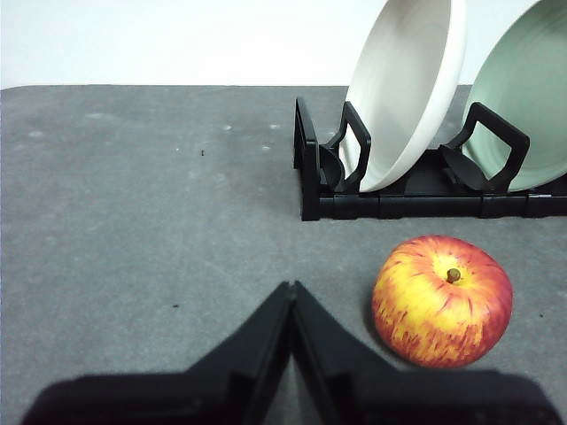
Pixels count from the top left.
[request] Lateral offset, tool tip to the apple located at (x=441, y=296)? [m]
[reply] Right: 0.077 m
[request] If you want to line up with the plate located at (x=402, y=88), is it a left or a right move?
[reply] Right
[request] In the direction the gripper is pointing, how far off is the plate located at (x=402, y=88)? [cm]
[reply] 30.1 cm
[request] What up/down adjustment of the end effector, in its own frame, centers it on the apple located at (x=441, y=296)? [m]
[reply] Down: 0.042 m
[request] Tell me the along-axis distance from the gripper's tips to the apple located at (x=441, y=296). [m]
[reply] 0.075 m
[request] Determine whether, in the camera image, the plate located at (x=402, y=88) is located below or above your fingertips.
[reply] Above
